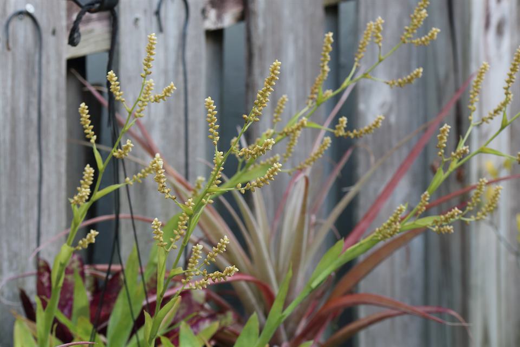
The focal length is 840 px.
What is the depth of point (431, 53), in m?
1.407
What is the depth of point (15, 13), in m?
1.104
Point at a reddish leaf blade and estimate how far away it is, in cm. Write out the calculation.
Pixel: (402, 171)
Endpoints: (343, 249), (472, 75)
Size in pixels = sqrt((472 - 343)^2 + (249 - 75)^2) = 217 px
Real size: about 28.1 cm
Depth = focal length * real size / size in pixels = 840 * 28.1 / 217 = 108.8 cm
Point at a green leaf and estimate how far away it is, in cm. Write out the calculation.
Pixel: (79, 299)
Endpoints: (77, 269), (77, 322)
Size in pixels = 322 - 269 = 53 px
Real size: about 6.1 cm
Depth = focal length * real size / size in pixels = 840 * 6.1 / 53 = 96.7 cm
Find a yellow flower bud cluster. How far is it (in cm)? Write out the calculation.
Pixel: (322, 67)
Endpoints: (311, 103), (331, 32)
Size in pixels = sqrt((331 - 311)^2 + (103 - 32)^2) = 74 px
Real size: about 7.9 cm
Depth = focal length * real size / size in pixels = 840 * 7.9 / 74 = 89.7 cm
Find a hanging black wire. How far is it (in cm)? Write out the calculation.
Pixel: (38, 120)
Endpoints: (25, 9), (36, 265)
Size in pixels = sqrt((36 - 25)^2 + (265 - 9)^2) = 256 px
Real size: about 34.2 cm
Depth = focal length * real size / size in pixels = 840 * 34.2 / 256 = 112.2 cm
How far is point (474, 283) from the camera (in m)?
1.305
